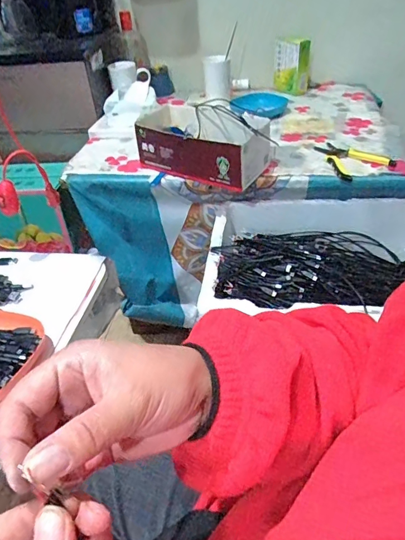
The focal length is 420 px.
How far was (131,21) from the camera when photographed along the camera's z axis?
44.40 inches

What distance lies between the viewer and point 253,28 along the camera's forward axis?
3.585 ft

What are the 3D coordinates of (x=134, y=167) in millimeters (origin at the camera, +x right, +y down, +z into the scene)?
(-141, -213, 884)

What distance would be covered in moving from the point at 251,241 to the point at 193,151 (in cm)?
20.1

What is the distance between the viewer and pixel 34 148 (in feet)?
3.69

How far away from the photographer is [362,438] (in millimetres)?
273

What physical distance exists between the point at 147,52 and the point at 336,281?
87.1cm

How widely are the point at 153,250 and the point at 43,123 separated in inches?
17.44

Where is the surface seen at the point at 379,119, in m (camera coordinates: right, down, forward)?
(0.416, -0.354, 0.997)

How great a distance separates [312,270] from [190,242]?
329 mm

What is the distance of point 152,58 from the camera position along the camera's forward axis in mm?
1212

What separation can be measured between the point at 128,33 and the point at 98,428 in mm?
1196

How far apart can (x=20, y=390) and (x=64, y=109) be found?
38.80 inches

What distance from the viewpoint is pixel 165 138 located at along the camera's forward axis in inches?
31.82

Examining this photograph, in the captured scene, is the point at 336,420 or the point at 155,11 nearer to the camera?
the point at 336,420

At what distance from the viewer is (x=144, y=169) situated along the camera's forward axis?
872 mm

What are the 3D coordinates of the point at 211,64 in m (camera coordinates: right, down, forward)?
(0.022, -0.495, 1.020)

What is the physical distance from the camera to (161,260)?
3.346ft

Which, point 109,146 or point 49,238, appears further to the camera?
point 49,238

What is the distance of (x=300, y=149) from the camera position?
0.89m

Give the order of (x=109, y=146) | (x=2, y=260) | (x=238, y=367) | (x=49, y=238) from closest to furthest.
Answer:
(x=238, y=367)
(x=2, y=260)
(x=109, y=146)
(x=49, y=238)

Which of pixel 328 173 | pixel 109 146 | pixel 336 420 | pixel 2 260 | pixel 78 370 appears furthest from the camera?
pixel 109 146

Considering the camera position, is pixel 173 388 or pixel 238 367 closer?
pixel 173 388
